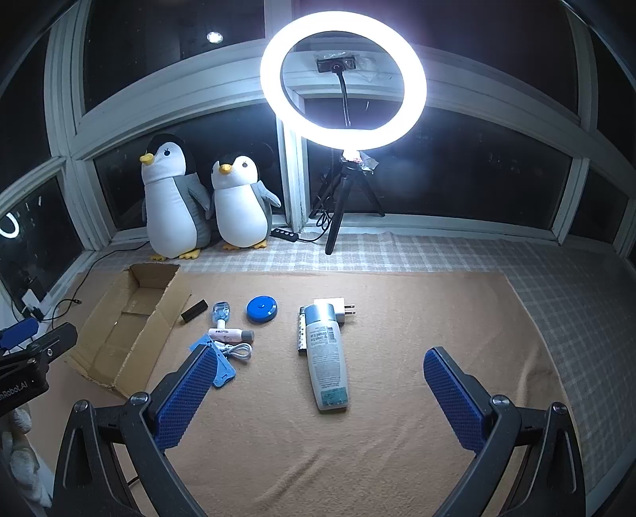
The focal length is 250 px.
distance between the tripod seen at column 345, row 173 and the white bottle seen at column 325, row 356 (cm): 34.2
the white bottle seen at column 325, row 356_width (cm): 4.5
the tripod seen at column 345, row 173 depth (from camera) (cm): 45.1
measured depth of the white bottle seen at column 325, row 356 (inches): 11.7
